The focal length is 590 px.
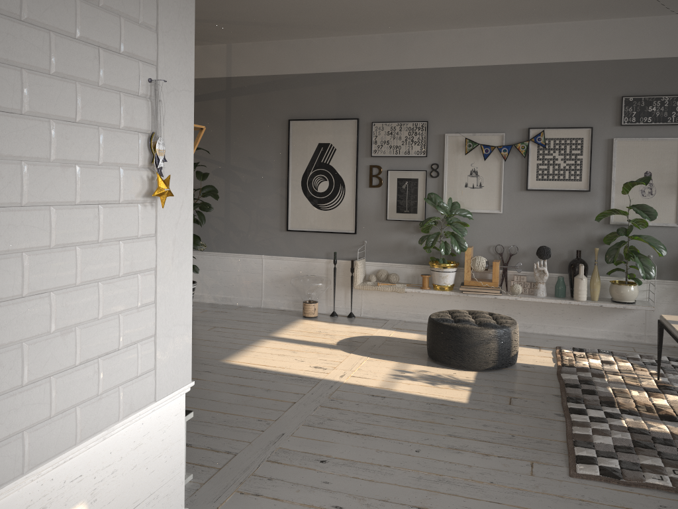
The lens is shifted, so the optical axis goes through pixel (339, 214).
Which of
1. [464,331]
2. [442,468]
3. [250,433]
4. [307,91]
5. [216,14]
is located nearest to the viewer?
[442,468]

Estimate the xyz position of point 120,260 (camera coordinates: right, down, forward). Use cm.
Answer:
(-71, 15, 191)

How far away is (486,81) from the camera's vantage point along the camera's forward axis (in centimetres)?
583

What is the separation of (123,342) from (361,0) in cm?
398

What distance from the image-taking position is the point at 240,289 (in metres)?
6.78

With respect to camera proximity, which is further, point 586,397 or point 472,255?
point 472,255

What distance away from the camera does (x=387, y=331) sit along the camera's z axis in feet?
18.6

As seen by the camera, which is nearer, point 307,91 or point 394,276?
point 394,276

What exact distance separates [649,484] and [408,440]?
118 cm

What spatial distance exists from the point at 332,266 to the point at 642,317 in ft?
10.1

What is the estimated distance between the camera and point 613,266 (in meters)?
5.52

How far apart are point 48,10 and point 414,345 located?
167 inches

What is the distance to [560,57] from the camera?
18.4 ft

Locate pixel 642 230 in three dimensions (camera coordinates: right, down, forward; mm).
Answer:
(2816, 147, 5433)

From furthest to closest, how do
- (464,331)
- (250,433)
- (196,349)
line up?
(196,349) → (464,331) → (250,433)

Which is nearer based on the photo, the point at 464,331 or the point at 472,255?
the point at 464,331

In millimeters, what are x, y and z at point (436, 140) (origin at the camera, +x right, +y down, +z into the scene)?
(1001, -753, 6004)

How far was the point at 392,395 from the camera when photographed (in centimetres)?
391

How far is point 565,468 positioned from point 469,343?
155 centimetres

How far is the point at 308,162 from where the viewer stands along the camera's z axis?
6431mm

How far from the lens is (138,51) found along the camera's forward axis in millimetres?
1956

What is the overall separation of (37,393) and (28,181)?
576 millimetres

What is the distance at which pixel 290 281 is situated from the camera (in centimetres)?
617
